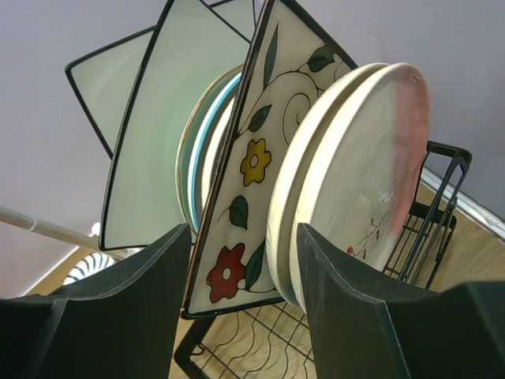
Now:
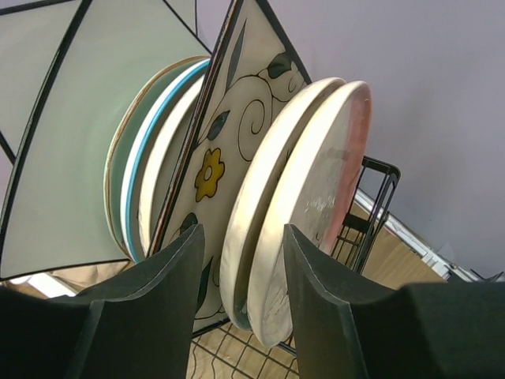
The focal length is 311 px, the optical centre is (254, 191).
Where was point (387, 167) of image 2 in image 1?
[456, 151]
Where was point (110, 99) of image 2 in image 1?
[180, 105]
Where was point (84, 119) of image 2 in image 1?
[160, 124]
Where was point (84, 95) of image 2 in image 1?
[159, 104]
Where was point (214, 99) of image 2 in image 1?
[251, 96]
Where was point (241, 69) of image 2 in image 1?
[279, 67]
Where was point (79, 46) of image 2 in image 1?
[153, 66]
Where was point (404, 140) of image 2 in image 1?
[491, 122]
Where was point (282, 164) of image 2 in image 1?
[313, 148]
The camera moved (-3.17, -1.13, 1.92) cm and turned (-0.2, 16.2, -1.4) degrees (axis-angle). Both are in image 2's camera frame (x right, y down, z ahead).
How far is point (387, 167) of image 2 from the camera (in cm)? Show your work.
Match in image 1: (456, 151)
Lens distortion: small
With the camera's turn undone = (456, 151) rotated by (0.2, -16.2, 1.4) degrees = (349, 158)
Parallax in x = 349 - 387 = -38 px
Pixels from centre = 349 - 254 = 95 px
Depth = (focal length * move right - pixels from centre * move ahead) / parallax = (311 * (-3.17) - 95 * 1.92) / (-38) = (-985.87 - 182.4) / (-38) = -1168.27 / (-38) = 30.7 cm
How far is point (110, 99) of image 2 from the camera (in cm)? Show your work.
Match in image 1: (180, 105)
Lens distortion: small
With the camera's turn undone = (180, 105) rotated by (0.2, -16.2, 1.4) degrees = (80, 90)
Parallax in x = 80 - 110 = -30 px
Pixels from centre = 80 - 254 = -174 px
Depth = (focal length * move right - pixels from centre * move ahead) / parallax = (311 * (-3.17) - (-174) * 1.92) / (-30) = (-985.87 - (-334.08)) / (-30) = -651.79 / (-30) = 21.7 cm
